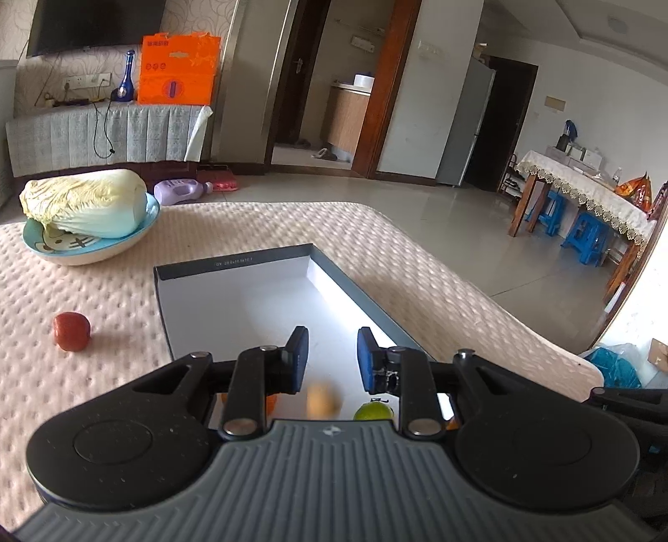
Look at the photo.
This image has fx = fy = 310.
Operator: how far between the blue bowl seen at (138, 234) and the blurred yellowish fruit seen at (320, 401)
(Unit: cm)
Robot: 26.6 centimeters.
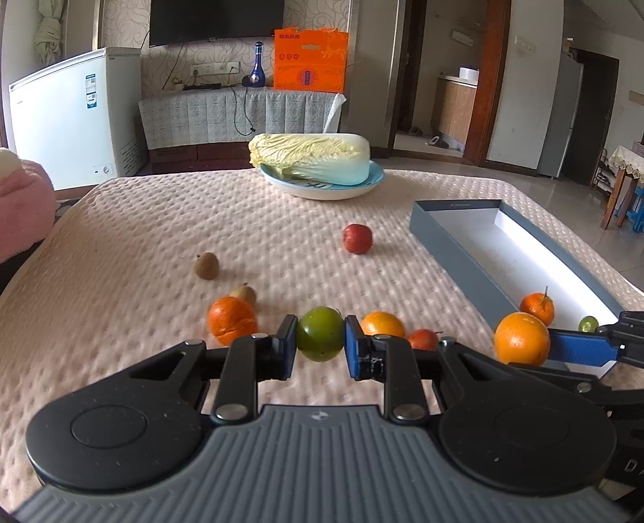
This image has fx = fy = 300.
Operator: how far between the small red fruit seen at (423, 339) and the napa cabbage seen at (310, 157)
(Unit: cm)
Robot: 32.9 centimeters.
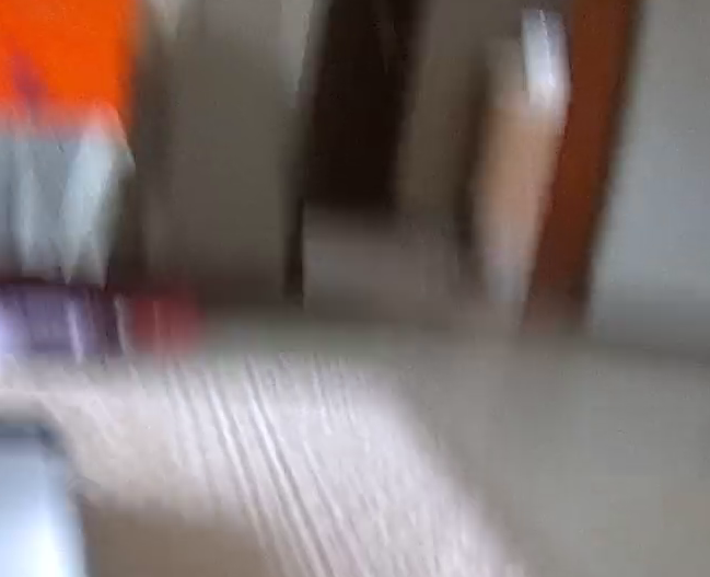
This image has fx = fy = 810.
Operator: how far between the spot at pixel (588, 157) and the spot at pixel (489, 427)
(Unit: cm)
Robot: 111.5 centimeters.
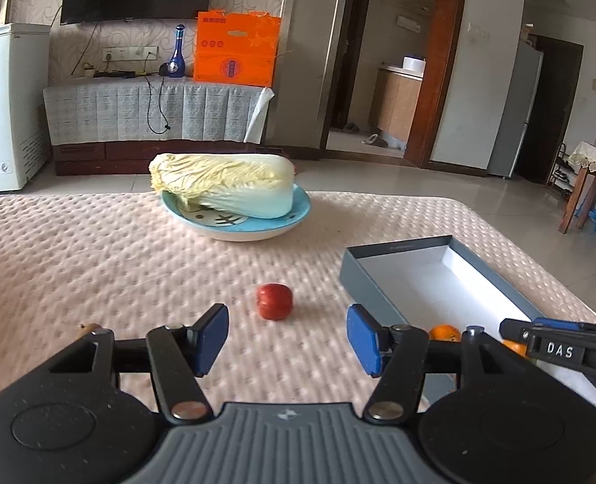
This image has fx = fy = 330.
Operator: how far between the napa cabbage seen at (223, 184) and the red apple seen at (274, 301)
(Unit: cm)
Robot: 18.3 centimeters.
